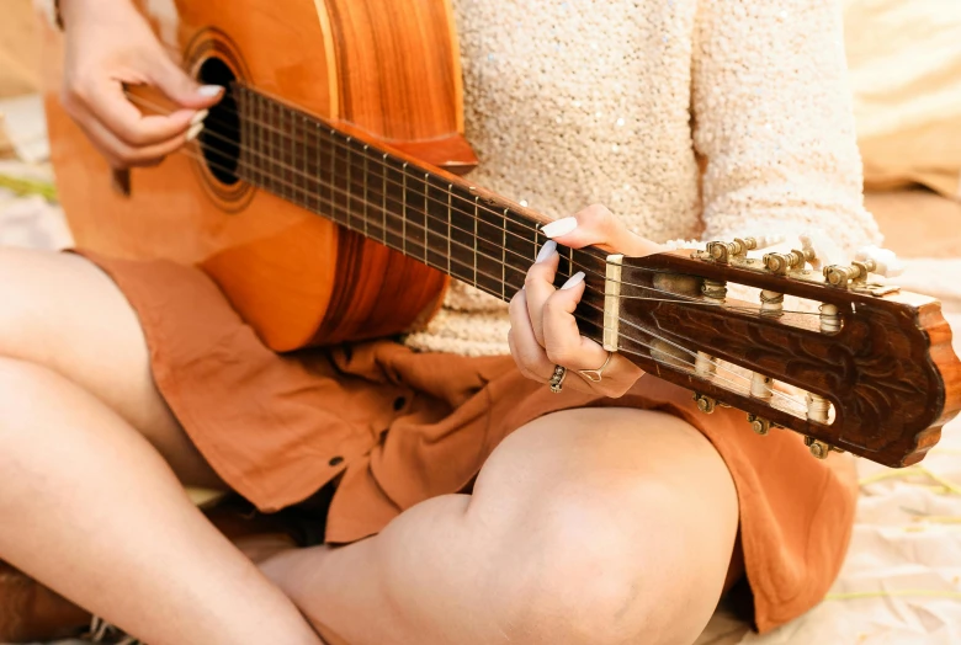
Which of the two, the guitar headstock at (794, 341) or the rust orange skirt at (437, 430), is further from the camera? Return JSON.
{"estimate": "rust orange skirt"}

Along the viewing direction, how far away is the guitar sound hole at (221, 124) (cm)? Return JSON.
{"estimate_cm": 121.1}

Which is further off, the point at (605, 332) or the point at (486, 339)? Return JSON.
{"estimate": "point at (486, 339)"}

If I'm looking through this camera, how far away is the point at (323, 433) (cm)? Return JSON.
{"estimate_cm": 112.8}

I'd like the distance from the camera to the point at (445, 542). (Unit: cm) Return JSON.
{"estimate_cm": 94.3}

